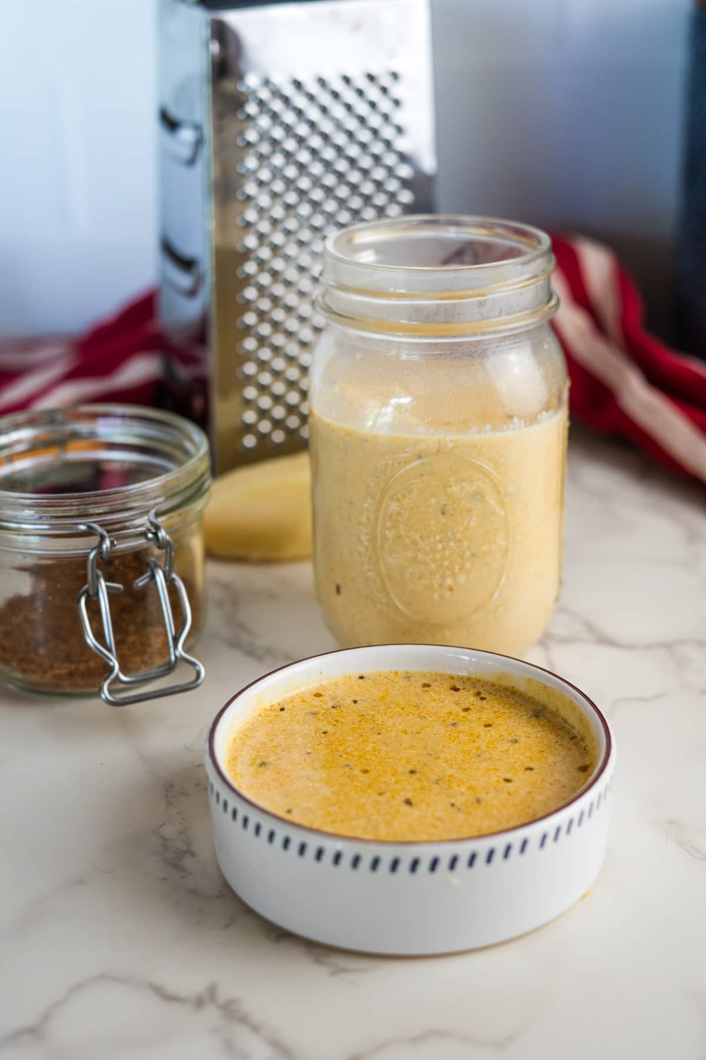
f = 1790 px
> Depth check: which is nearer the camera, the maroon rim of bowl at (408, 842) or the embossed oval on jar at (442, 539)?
That's the maroon rim of bowl.
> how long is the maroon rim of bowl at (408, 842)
I'd put the maroon rim of bowl at (408, 842) at 0.106 m.
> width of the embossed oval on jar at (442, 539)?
I'd put it at 0.042 m.
